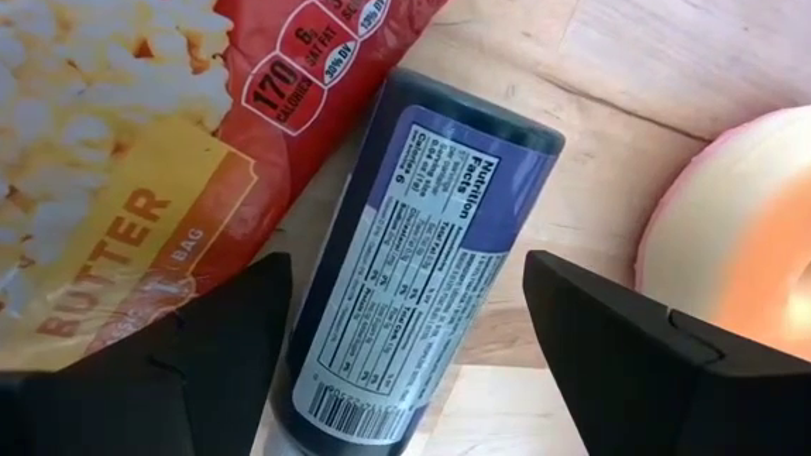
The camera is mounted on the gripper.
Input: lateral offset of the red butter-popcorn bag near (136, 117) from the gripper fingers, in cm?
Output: left by 5
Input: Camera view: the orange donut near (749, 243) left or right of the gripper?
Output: right
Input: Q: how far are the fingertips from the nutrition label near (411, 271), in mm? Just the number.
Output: 30
